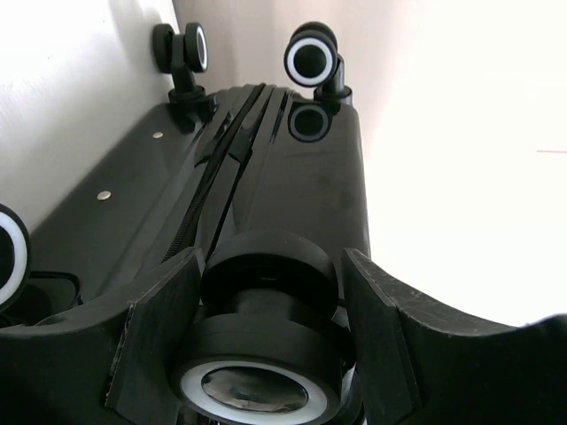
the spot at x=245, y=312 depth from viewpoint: 11.9cm
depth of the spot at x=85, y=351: 6.2cm
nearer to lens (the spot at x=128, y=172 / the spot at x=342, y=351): the spot at x=342, y=351
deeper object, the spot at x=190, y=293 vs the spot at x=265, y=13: the spot at x=265, y=13
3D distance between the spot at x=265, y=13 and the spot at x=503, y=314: 96.1cm
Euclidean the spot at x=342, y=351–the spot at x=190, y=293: 5.9cm
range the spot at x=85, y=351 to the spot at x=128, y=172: 26.5cm
